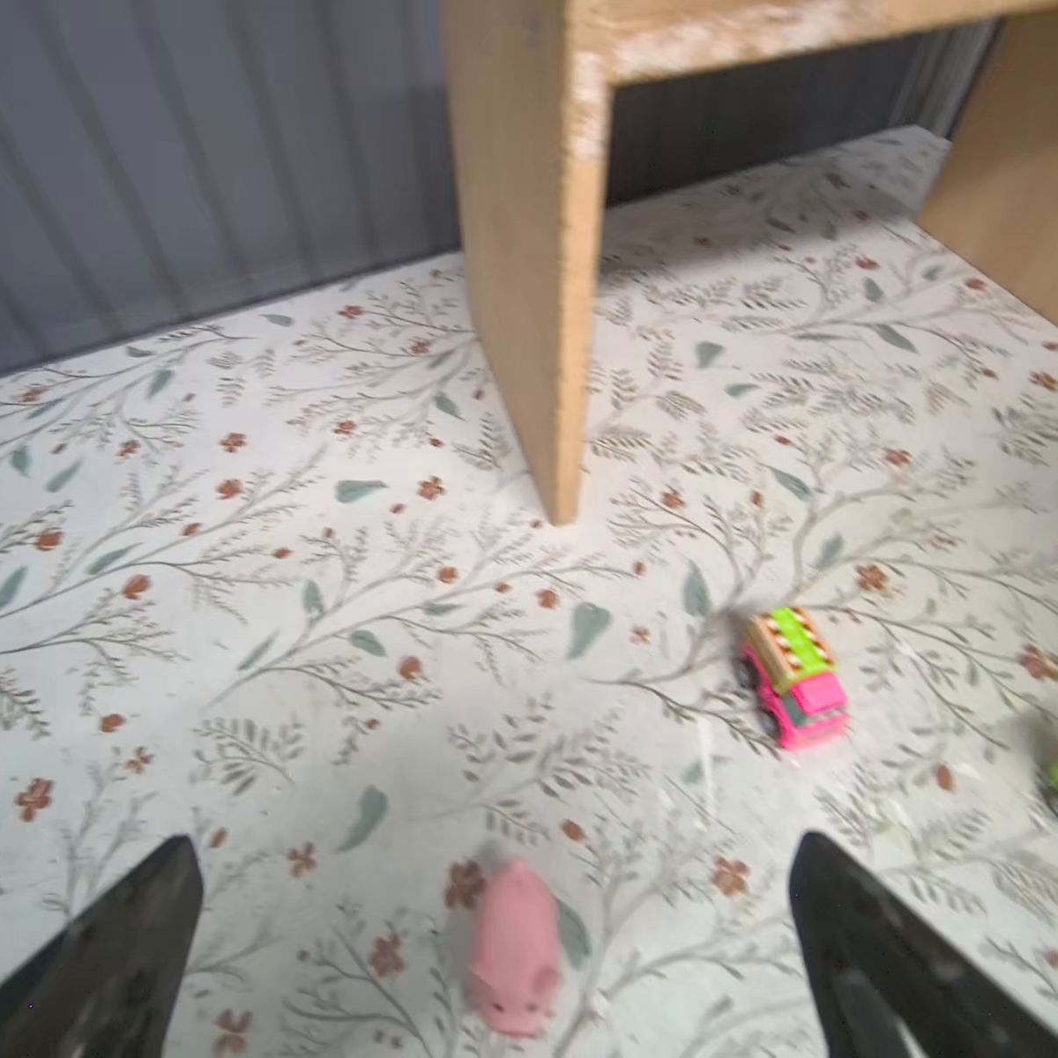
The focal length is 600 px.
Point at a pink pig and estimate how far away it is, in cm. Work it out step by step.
Pixel: (516, 949)
Opposite edges: (473, 942), (562, 954)
Size in pixels = sqrt((562 - 473)^2 + (954 - 942)^2) = 90 px
Real size: about 3.1 cm
Distance = focal length * real size / size in pixels = 600 * 3.1 / 90 = 20.7 cm
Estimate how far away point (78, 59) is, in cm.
37.9
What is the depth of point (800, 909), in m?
0.092
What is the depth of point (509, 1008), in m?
0.196
